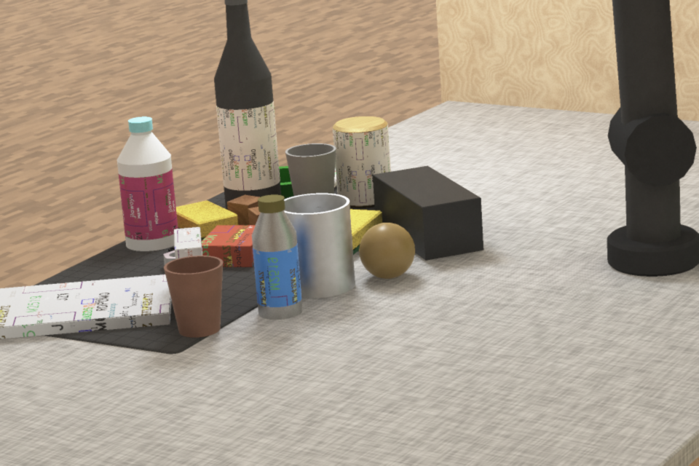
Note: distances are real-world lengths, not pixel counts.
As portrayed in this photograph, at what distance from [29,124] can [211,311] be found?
3.844 metres

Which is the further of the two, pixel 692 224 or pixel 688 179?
pixel 688 179

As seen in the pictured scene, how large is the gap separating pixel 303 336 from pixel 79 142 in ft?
11.728

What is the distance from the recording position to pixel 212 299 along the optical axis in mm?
2175

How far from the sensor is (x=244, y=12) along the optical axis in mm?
2561

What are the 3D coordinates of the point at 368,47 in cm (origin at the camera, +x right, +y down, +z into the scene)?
(6.3, -62.7, 664.9)

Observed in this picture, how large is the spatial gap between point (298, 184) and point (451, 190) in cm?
24.2

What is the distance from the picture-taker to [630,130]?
224.7cm

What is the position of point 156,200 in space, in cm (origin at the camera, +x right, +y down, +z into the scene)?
(-24.5, -4.1, 249.3)

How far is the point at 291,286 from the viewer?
2227mm

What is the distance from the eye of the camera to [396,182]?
8.159 ft

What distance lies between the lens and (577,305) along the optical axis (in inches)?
86.98

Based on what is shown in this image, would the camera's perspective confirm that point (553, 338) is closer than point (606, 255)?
Yes

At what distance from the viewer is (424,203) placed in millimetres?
2387

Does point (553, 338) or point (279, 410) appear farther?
point (553, 338)

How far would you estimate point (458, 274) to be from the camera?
92.29 inches

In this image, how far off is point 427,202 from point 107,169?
304.9cm
